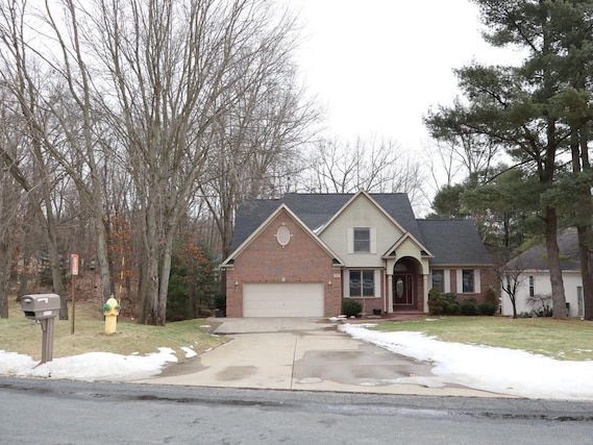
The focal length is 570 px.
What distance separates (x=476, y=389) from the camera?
9.25 m

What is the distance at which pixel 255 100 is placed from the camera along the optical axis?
2021 centimetres

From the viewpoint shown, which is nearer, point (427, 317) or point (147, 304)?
point (147, 304)

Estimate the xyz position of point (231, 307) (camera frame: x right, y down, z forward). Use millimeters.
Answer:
(-3189, 4223, 28346)

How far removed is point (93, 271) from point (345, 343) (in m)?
33.8

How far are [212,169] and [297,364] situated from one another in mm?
10918

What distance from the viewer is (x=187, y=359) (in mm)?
13241

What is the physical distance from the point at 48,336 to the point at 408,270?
23.7 m

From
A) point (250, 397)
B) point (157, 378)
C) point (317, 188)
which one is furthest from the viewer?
point (317, 188)

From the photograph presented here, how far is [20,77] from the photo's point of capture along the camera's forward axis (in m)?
17.6

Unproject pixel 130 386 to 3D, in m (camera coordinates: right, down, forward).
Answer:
(-2.79, 2.76, 9.71)

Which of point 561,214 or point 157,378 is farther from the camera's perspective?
point 561,214

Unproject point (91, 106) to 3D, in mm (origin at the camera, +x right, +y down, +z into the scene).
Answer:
(-6764, -3813, 19019)

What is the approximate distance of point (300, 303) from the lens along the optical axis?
2860cm

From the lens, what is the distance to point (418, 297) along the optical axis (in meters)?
31.2

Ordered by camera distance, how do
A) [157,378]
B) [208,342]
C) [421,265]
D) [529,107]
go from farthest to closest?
[421,265]
[529,107]
[208,342]
[157,378]

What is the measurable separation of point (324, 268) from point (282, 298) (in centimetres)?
257

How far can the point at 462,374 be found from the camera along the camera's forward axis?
34.3 ft

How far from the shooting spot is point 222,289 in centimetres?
3420

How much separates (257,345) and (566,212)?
618 inches

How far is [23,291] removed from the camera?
38583 millimetres

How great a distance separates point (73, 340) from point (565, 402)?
1030cm

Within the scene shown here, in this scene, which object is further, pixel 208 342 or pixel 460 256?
pixel 460 256
